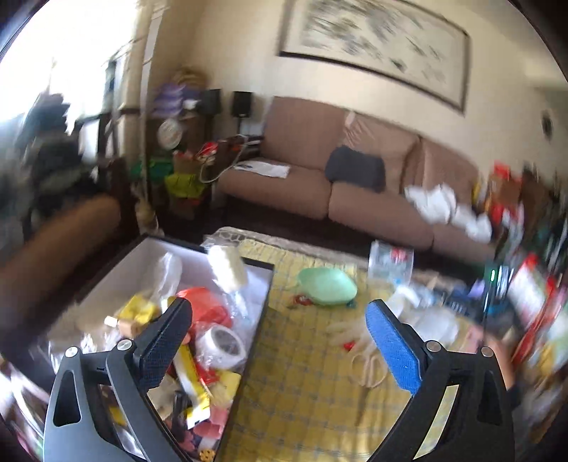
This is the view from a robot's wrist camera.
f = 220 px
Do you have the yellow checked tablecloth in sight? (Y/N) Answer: Y
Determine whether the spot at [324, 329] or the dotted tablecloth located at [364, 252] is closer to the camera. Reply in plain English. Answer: The camera can't see the dotted tablecloth from here.
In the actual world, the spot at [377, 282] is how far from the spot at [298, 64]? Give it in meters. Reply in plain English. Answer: That's roughly 1.753m.
